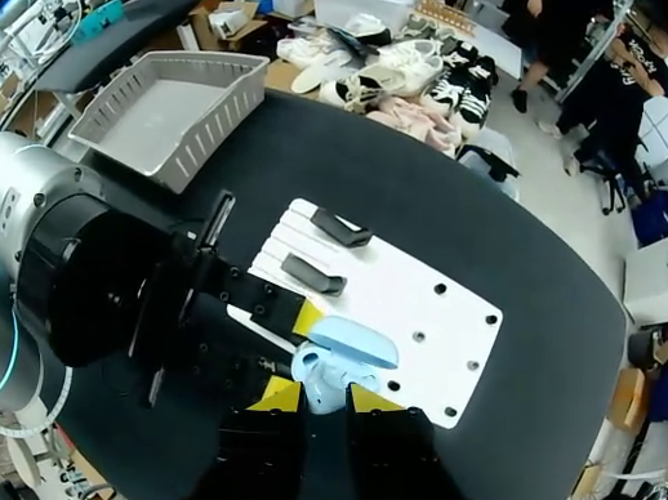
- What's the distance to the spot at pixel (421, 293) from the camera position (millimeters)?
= 295
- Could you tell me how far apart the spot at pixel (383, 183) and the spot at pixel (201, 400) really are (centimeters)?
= 35.1
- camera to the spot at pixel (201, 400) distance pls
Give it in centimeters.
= 25.1
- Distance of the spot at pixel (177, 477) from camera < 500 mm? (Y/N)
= Y.
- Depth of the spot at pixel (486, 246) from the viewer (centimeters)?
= 32.8
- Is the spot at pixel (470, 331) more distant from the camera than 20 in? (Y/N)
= N.
